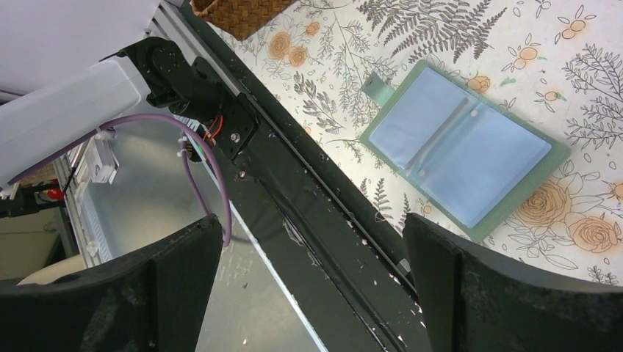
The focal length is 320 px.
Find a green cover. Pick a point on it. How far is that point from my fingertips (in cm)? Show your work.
Where the fingertips would meet: at (312, 218), depth ≈ 14.9 cm
Green cover: at (559, 153), depth ≈ 25.2 cm
Ahead = object depth − fingertip depth = 25.2 − 14.9 = 10.3 cm
Right of the fingertips ≈ 19.7 cm
Down from the fingertips ≈ -3.9 cm
Distance = √(ahead² + right² + down²) = √(10.3² + 19.7² + (-3.9)²) = 22.6 cm
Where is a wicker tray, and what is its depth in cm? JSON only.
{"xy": [239, 16], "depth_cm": 42.8}
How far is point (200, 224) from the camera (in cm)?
12.4
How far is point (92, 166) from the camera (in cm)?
68.2
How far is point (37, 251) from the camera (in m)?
2.508
